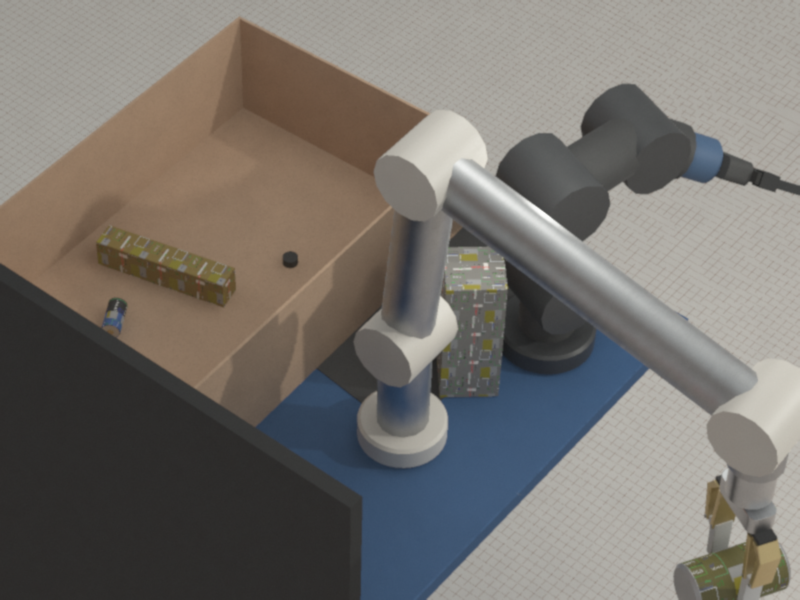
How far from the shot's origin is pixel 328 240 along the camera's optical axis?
3.026m

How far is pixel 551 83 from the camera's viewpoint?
4429 millimetres

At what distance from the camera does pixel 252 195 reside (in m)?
3.084

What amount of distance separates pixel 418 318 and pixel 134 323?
1.630ft

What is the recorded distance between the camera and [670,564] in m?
3.612

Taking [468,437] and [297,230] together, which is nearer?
[468,437]

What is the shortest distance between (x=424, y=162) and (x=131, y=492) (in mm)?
570

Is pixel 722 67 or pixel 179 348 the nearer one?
pixel 179 348

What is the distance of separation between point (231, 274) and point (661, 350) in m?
0.777

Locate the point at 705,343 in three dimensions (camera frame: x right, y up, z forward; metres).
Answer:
(0.325, -0.046, 2.336)

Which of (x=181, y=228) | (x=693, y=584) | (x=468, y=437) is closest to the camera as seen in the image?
(x=693, y=584)

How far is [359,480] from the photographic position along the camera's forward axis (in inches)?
108.07

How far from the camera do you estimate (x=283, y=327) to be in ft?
8.968

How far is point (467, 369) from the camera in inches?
110.30

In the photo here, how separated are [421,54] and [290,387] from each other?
1770 mm

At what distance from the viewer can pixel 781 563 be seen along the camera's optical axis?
8.266ft

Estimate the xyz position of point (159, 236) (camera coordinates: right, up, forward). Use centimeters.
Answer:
(-33.1, 8.8, 302.4)
